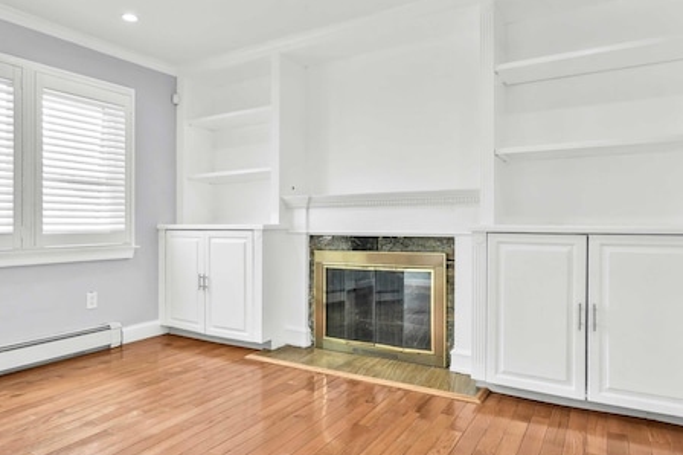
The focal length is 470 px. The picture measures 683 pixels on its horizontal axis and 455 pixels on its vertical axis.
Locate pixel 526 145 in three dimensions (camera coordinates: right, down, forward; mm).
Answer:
(1136, -502, 2886)

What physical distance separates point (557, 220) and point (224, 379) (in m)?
2.35

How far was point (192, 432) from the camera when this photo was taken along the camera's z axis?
7.55 ft

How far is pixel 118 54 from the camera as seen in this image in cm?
386

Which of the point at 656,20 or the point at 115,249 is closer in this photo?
the point at 656,20

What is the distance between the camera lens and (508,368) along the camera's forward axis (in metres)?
2.69

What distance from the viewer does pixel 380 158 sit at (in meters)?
3.66

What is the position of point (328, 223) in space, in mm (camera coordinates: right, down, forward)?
(-103, -33, 3758)

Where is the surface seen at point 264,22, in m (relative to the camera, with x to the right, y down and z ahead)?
(-0.55, -1.48, 3.36)

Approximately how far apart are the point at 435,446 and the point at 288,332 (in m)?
1.97

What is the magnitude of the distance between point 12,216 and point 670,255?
155 inches

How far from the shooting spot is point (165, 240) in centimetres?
422

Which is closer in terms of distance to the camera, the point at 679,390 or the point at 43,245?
the point at 679,390

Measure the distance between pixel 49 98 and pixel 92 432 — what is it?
2.41 meters

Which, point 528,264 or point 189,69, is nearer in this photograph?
point 528,264

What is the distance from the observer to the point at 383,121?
143 inches

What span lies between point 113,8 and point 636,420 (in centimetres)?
395

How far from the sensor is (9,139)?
320cm

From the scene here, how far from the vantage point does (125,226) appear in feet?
13.0

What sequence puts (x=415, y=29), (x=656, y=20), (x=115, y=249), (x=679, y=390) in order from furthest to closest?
(x=115, y=249) → (x=415, y=29) → (x=656, y=20) → (x=679, y=390)

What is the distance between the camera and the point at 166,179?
4.32 m

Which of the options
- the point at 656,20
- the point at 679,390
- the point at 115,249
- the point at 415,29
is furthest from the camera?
the point at 115,249

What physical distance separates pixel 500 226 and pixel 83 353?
3.15 metres
